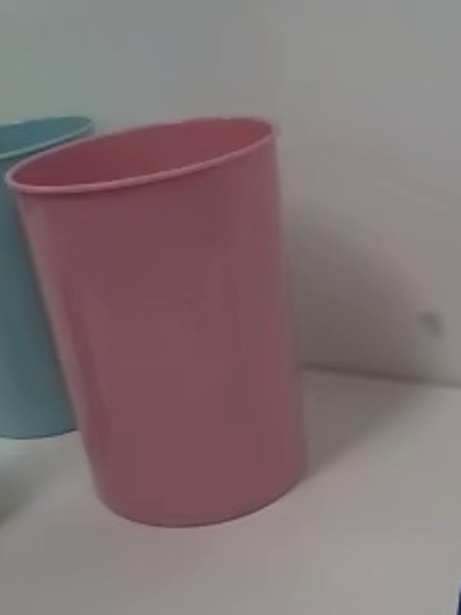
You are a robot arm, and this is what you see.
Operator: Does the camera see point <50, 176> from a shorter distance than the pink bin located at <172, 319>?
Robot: No.
